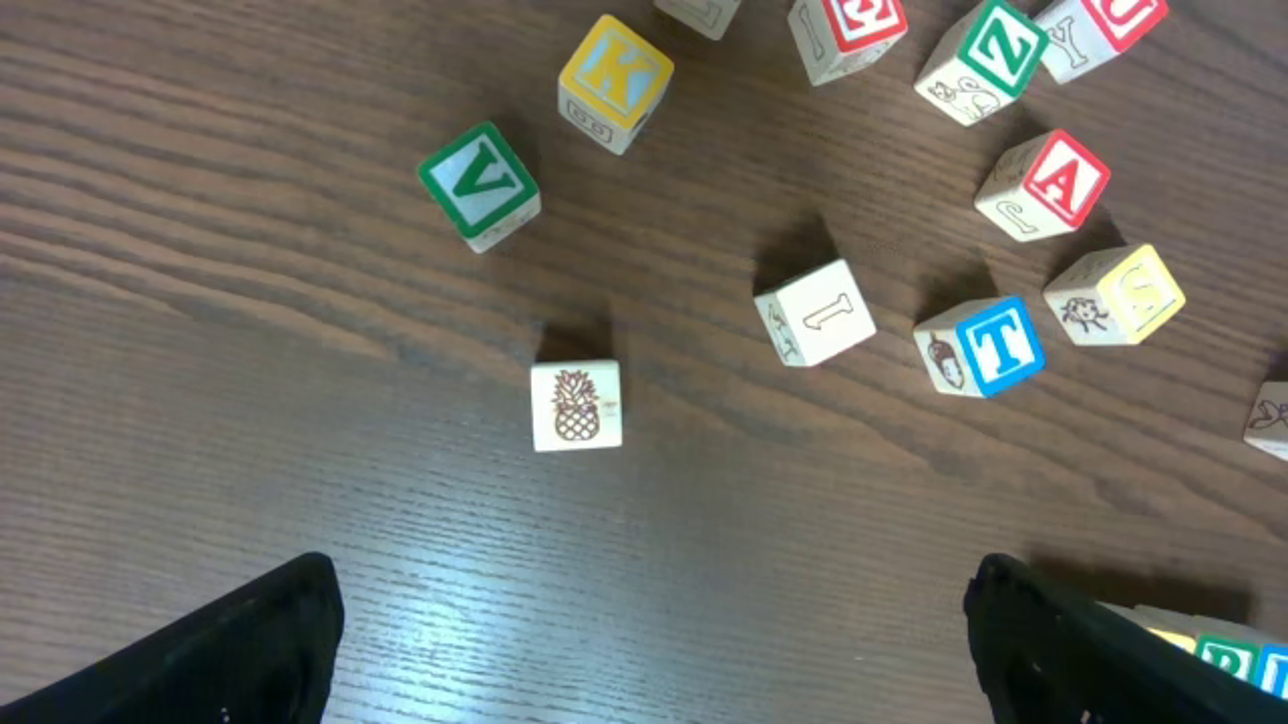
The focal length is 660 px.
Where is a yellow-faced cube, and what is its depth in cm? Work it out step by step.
Location: (614, 79)
Endpoints: (574, 57), (651, 112)
Size in pixels = √((651 - 574)² + (112 - 57)²) = 95 px
Actual size ≈ 3.2 cm
Distance from the camera = focal length × actual size / size in pixels = 660 × 3.2 / 95 = 22.2 cm
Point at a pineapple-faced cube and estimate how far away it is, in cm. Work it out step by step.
Location: (574, 385)
Endpoints: (574, 363), (579, 449)
Size in pixels = √((579 - 574)² + (449 - 363)²) = 86 px
Actual size ≈ 3.0 cm
Distance from the camera = focal length × actual size / size in pixels = 660 × 3.0 / 86 = 23.0 cm
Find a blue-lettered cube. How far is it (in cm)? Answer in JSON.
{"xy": [977, 342], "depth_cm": 24.5}
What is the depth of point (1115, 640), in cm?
6.8
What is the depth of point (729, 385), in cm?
26.2
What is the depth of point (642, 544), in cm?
25.9
